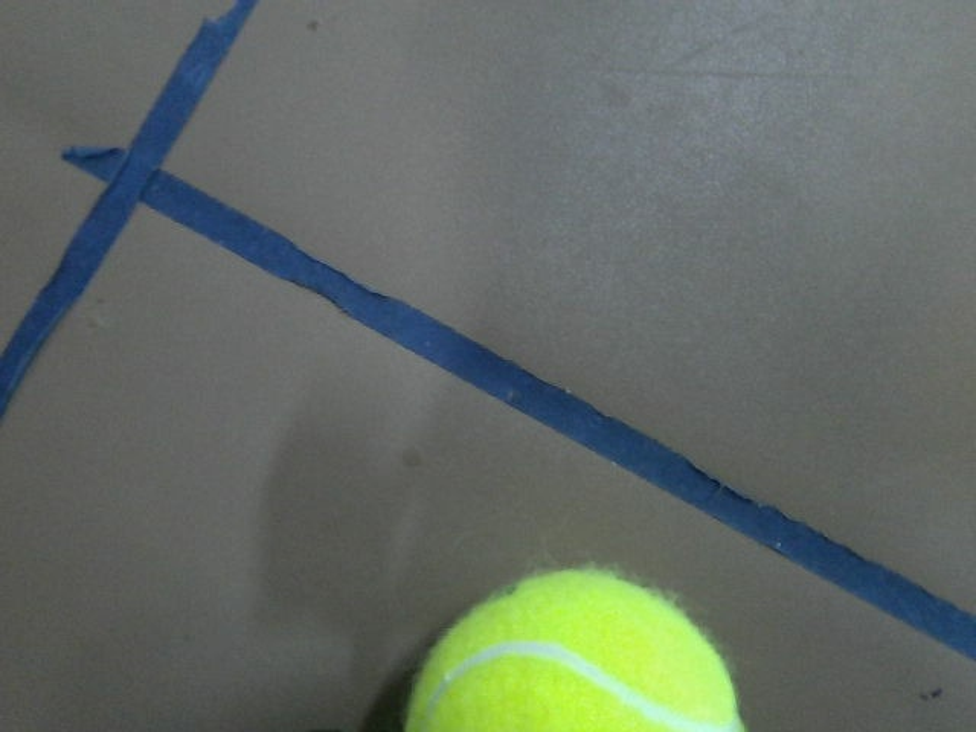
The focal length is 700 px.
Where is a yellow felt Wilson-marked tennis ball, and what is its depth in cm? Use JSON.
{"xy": [577, 648], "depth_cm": 12.5}
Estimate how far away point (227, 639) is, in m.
0.177
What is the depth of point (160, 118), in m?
0.185
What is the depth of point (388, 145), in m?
0.185
